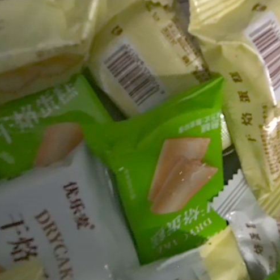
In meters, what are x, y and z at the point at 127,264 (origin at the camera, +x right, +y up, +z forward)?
(-0.003, -0.041, 0.137)

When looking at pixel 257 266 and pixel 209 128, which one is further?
pixel 257 266

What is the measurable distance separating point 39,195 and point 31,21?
51 millimetres

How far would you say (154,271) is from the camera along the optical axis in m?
0.134

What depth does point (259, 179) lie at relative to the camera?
14.7 centimetres

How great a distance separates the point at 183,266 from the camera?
138 millimetres

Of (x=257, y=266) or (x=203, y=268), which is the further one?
(x=257, y=266)

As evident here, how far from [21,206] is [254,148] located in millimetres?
82

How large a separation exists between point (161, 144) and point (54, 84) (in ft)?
0.136

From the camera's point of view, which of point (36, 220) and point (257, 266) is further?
point (257, 266)

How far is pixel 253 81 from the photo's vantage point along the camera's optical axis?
0.128m

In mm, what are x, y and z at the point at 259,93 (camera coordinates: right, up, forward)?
(43, 15, 129)

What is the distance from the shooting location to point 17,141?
138 millimetres

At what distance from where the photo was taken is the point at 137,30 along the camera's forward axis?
141mm

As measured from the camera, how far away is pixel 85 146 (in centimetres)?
12.8

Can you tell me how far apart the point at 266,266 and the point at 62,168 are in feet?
0.307

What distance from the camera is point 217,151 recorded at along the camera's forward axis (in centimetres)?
14.2

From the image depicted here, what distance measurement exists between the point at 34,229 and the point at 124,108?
0.053 metres

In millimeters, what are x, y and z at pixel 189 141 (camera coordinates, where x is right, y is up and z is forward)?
(18, -1, 135)

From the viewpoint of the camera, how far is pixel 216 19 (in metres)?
0.125
